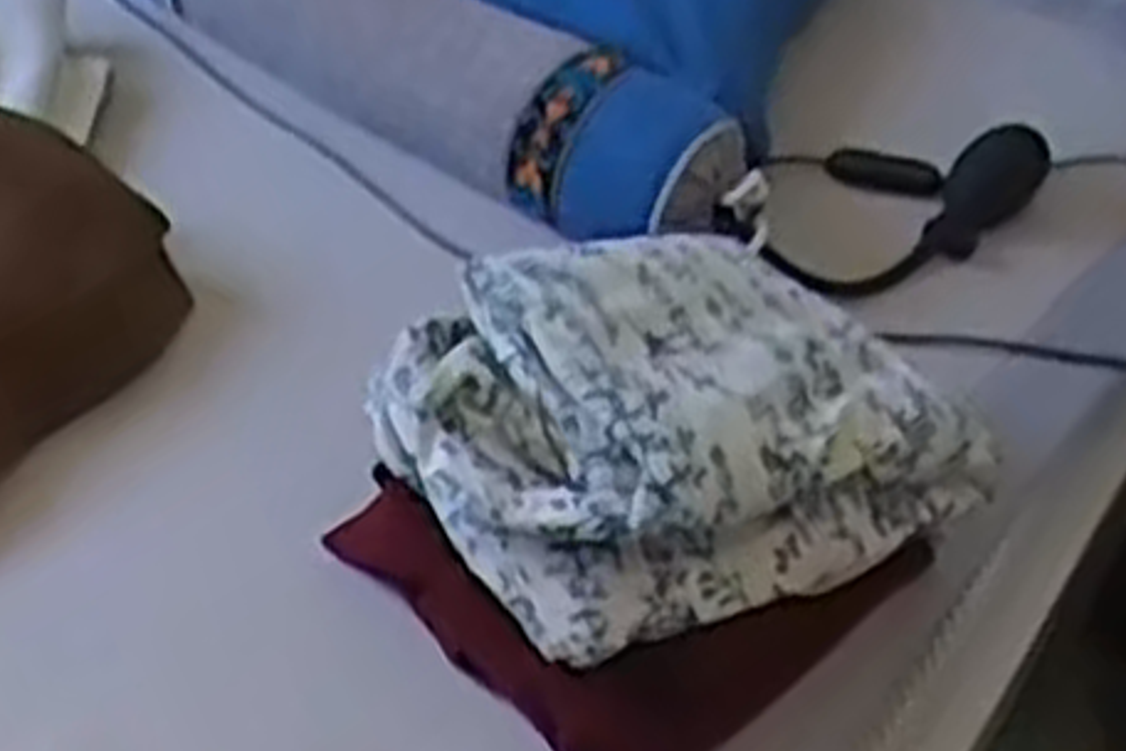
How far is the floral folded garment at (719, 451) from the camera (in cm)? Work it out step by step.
Edges: (374, 447), (993, 447)
True span ≈ 24.0 cm
Apparent span = 993 − 374 = 619 px
Focal length ≈ 1810 px
Distance = focal length × true span / apparent span = 1810 × 24.0 / 619 = 70.2 cm
